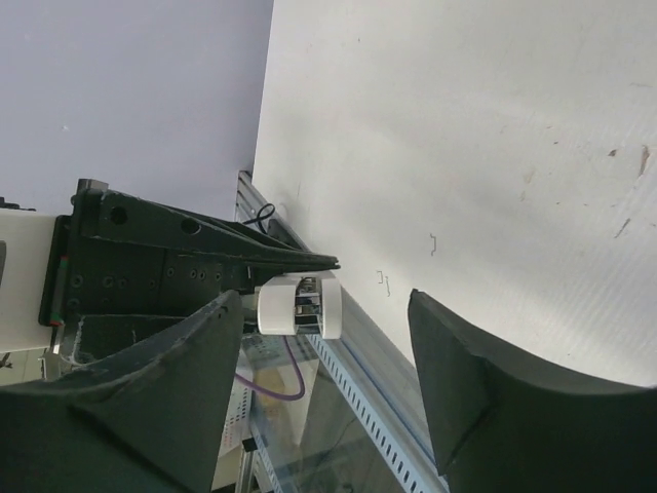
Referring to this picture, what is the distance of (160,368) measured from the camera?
0.254 feet

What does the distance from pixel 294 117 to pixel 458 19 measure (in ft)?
1.051

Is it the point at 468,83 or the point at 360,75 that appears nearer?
the point at 468,83

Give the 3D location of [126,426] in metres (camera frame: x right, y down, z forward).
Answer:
(-0.032, 0.028, 0.063)

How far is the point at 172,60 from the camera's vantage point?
0.690 metres

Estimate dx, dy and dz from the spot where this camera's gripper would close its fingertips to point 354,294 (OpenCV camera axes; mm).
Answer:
(30, 35, 323)

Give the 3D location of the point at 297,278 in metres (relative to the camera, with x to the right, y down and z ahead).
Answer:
(-0.016, 0.014, 0.190)

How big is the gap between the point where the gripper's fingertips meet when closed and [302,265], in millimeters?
64

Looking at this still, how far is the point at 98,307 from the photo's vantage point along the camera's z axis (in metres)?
0.176

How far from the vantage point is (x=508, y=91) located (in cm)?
28.1

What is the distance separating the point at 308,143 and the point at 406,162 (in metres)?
0.216

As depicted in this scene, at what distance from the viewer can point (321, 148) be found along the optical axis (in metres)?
0.524

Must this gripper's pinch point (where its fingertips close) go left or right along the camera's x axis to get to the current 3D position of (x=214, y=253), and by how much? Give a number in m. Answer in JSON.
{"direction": "left", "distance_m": 0.054}

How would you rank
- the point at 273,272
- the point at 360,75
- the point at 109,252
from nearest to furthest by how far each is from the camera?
1. the point at 109,252
2. the point at 273,272
3. the point at 360,75

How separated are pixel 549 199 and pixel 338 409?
1.274ft

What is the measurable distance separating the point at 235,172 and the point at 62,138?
12.21 inches

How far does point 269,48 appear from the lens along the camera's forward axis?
0.671 meters

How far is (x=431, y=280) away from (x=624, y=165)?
17.3cm

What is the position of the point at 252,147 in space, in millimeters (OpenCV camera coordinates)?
(-164, -214, 837)

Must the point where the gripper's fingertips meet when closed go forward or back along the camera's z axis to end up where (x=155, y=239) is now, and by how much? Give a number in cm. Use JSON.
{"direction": "forward", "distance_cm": 2.9}

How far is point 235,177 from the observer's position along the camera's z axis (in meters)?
0.853

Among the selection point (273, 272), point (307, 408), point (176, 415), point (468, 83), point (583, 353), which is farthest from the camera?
point (307, 408)

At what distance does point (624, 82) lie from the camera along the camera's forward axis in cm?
21.8

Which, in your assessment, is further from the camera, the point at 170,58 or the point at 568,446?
the point at 170,58

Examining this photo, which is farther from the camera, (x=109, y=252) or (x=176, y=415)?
(x=109, y=252)

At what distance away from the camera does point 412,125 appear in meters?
0.370

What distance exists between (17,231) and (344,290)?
14.27 inches
